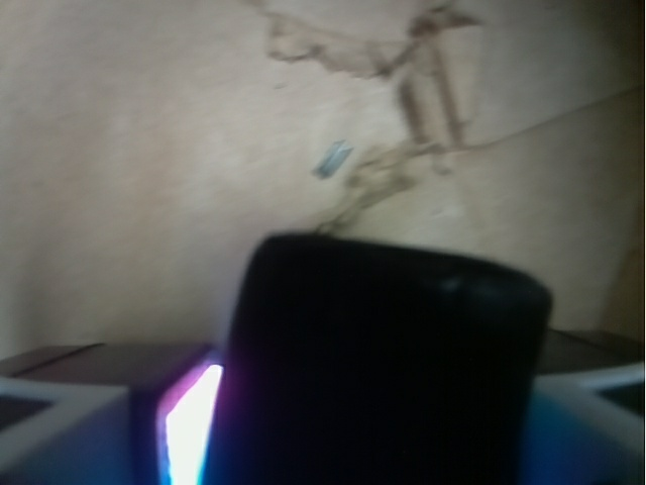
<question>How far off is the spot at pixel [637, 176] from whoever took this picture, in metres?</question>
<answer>0.061 m</answer>
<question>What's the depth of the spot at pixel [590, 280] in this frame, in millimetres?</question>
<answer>63 mm</answer>
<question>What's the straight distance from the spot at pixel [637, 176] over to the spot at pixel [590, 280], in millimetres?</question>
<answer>24 mm</answer>
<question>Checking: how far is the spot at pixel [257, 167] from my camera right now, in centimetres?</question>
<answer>6.2 cm</answer>
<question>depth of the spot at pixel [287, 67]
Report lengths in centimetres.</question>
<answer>6.1 cm</answer>
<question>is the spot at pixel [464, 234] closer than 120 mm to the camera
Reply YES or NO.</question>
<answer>YES</answer>
